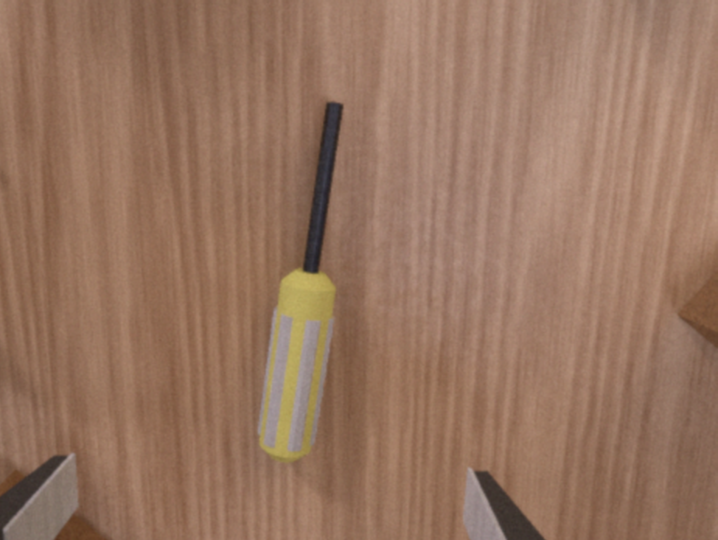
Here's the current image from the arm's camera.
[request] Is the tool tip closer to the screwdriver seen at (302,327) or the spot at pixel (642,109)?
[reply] screwdriver seen at (302,327)
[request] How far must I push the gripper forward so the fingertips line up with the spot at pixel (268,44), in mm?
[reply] 28
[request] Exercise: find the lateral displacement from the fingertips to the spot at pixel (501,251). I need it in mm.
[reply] right: 55
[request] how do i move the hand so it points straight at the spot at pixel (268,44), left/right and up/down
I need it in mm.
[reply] left: 2 / up: 96
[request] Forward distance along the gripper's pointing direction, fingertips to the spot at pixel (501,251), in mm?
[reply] 28
